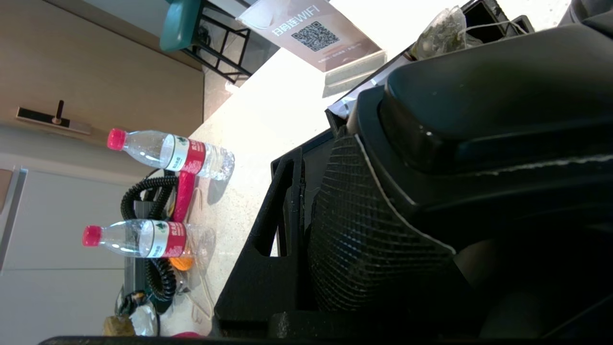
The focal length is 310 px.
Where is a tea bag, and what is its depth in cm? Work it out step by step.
Location: (443, 33)
Endpoints: (417, 39), (466, 25)
Span in the image = √((466 - 417)² + (39 - 25)²) = 51 px
True span ≈ 3.7 cm
Depth = focal length × true span / span in the image = 310 × 3.7 / 51 = 22.5 cm
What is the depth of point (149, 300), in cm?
68.2
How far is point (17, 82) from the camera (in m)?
1.772
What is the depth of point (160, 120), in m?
2.359
